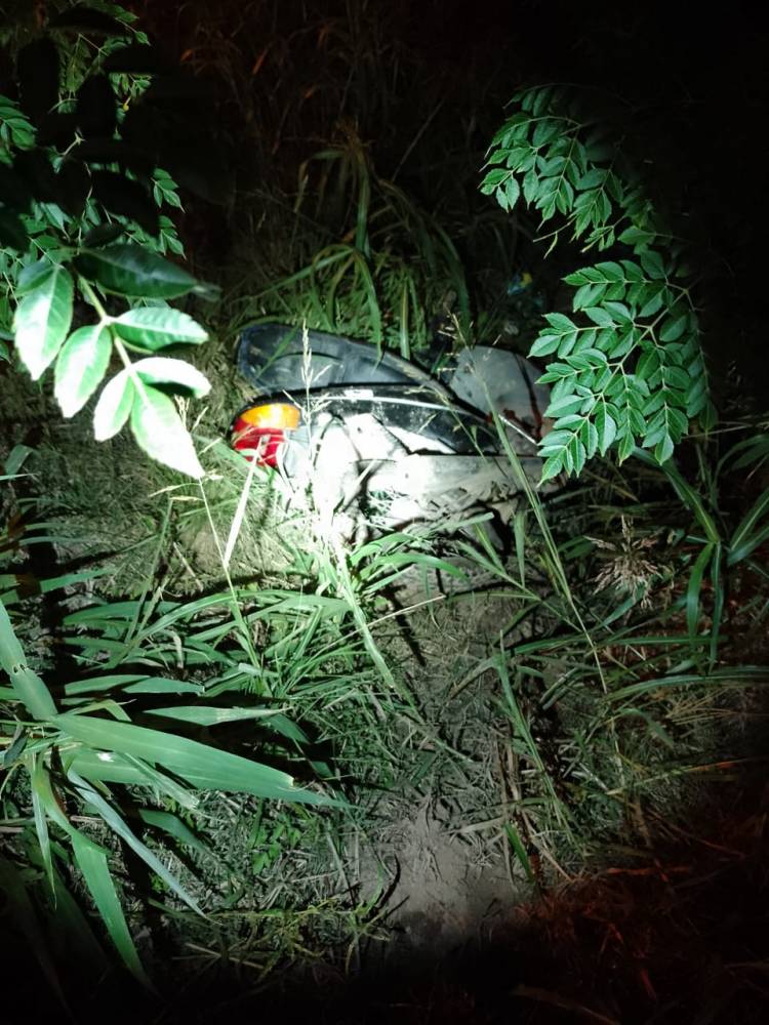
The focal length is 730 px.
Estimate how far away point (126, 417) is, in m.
0.764
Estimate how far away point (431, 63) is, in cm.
227.8
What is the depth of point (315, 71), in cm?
233.6
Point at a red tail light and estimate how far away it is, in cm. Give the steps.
Pixel: (264, 431)
Endpoints: (238, 451), (295, 406)
Size in pixels = sqrt((295 - 238)**2 + (451 - 406)**2) = 73 px
Physical size ~ 19.0 cm
Distance = focal length * physical size / size in pixels = 730 * 19.0 / 73 = 190.0 cm
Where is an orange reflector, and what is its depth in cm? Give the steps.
Pixel: (273, 416)
Endpoints: (239, 416), (300, 416)
Size in pixels = 300 - 239 = 61 px
Physical size ~ 16.2 cm
Distance = focal length * physical size / size in pixels = 730 * 16.2 / 61 = 193.9 cm
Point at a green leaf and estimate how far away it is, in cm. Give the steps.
Pixel: (186, 757)
Endpoints: (54, 719), (337, 803)
Size in pixels = sqrt((337 - 54)**2 + (803 - 719)**2) = 295 px
Physical size ~ 51.0 cm
Distance = focal length * physical size / size in pixels = 730 * 51.0 / 295 = 126.2 cm
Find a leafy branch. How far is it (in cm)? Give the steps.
Pixel: (613, 298)
Endpoints: (549, 86), (659, 461)
Size in pixels = sqrt((659 - 549)**2 + (461 - 86)**2) = 391 px
Physical size ~ 67.8 cm
Distance = focal length * physical size / size in pixels = 730 * 67.8 / 391 = 126.6 cm
